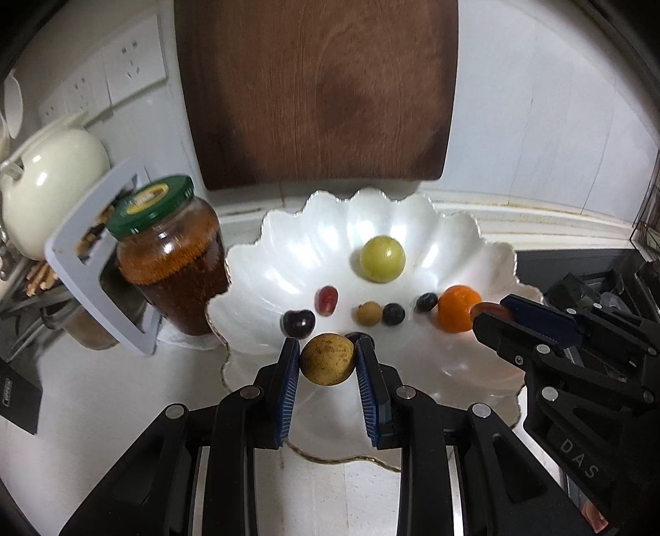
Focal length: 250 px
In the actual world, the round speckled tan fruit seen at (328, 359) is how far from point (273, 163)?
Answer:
20.8 centimetres
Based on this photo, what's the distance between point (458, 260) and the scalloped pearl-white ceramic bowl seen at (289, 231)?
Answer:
19.1 centimetres
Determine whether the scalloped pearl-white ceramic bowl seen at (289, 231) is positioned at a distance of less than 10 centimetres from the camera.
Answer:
no
